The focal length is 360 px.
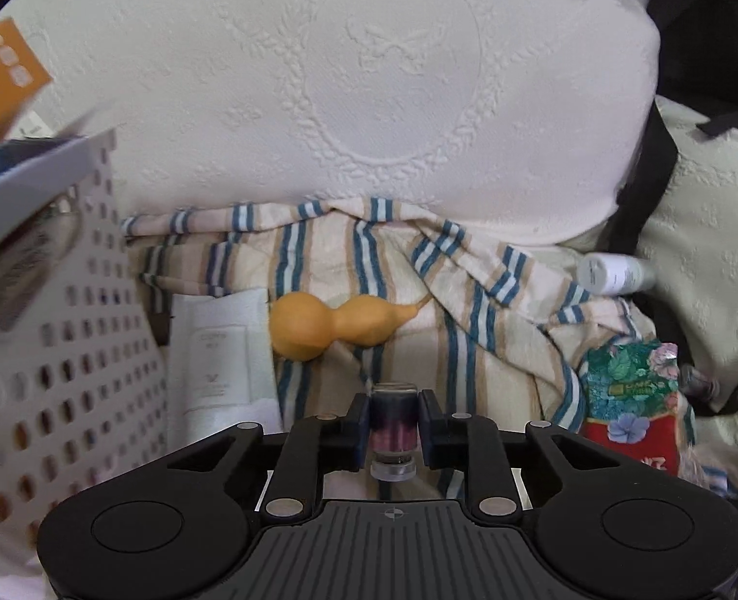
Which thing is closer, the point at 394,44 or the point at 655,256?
the point at 394,44

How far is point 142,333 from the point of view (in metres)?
0.169

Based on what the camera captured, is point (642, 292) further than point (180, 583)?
Yes

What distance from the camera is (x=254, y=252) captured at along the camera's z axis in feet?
0.794

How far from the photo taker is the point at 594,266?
25.3cm

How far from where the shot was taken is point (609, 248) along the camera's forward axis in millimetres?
303

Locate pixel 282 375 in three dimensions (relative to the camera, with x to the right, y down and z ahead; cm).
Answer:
(-5.2, 4.5, 20.8)

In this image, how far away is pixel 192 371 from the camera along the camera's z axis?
0.197m

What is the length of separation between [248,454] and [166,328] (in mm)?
179

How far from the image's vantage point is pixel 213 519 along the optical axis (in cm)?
5.3

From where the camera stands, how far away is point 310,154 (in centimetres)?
23.8

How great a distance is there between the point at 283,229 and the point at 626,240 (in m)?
0.314

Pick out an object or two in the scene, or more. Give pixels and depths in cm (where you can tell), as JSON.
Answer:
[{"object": "big white cushion", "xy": [377, 107], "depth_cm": 22.0}, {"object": "orange gourd", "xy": [338, 325], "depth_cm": 21.6}, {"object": "flat white sachet", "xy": [221, 354], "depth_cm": 20.4}, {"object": "small glass bottle", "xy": [394, 413]}, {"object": "white perforated basket", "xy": [75, 374]}, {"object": "striped cloth", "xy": [474, 325], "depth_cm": 22.1}]

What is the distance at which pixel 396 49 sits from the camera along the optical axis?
191 mm

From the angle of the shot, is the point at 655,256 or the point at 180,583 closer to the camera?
the point at 180,583

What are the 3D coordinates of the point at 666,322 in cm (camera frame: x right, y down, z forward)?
(25.8, 1.7, 23.5)

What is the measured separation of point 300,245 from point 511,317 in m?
0.151

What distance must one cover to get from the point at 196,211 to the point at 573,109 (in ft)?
1.010
